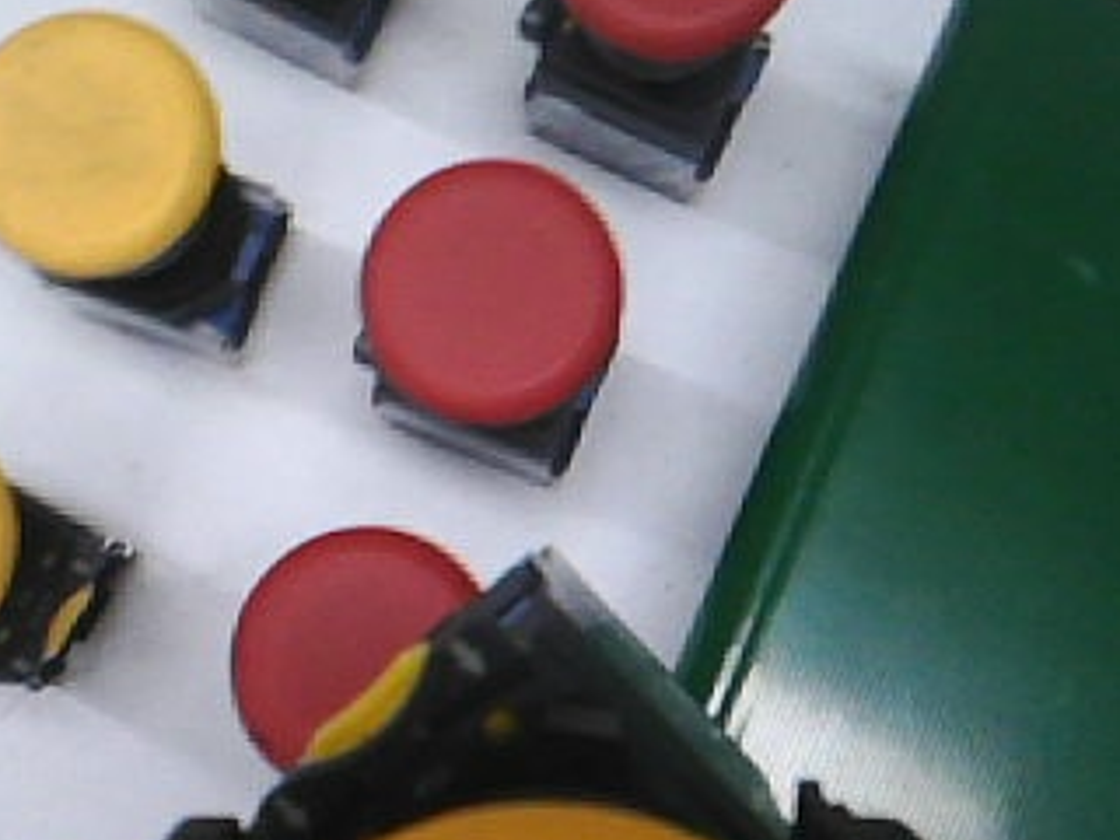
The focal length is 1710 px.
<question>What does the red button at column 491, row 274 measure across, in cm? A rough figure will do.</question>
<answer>roughly 4 cm</answer>
